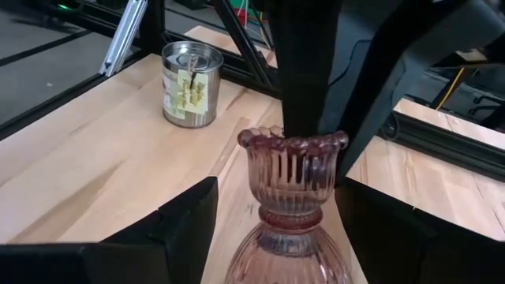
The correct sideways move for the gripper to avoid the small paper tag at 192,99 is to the right.
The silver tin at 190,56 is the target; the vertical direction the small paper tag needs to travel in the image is up.
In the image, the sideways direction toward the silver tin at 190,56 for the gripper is left.
